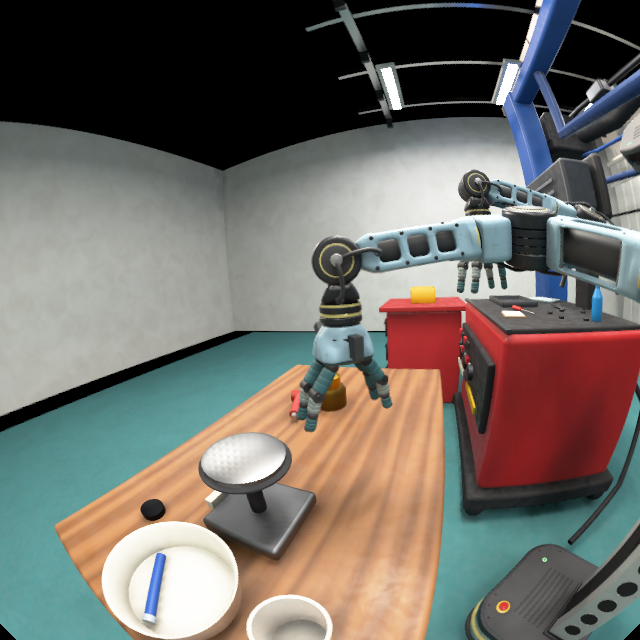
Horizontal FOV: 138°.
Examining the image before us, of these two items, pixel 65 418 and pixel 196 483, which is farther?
pixel 65 418

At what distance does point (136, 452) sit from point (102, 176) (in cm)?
460.5

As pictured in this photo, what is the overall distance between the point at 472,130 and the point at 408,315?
4.719m

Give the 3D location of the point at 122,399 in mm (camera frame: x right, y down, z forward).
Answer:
(-2475, 996, 2588)

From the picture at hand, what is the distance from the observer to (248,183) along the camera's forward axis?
19.277 feet

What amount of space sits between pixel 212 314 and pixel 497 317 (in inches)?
238.98

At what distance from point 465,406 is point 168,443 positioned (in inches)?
91.39

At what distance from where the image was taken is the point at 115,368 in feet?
11.990

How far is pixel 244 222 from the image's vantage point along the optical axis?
20.049 feet

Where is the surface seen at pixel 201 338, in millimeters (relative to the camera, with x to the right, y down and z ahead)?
(-2730, 426, 5705)

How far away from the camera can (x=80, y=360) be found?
302.4 cm

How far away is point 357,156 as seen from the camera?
4.796 m

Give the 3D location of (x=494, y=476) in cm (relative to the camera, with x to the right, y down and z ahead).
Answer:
(79.2, 71.0, 87.7)

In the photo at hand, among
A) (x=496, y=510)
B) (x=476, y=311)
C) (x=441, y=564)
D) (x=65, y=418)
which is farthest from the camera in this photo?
(x=65, y=418)

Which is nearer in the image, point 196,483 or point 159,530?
point 159,530

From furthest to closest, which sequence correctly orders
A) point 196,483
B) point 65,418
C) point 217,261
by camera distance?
point 217,261 → point 65,418 → point 196,483

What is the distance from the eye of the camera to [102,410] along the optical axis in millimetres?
2249

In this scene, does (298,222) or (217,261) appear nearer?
(298,222)

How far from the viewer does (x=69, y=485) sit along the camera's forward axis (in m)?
1.025

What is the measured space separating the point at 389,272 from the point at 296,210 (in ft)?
8.058

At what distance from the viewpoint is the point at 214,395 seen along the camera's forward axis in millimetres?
2769

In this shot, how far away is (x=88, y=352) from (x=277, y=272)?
431.0 cm

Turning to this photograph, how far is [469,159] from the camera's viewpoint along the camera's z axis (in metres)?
3.956
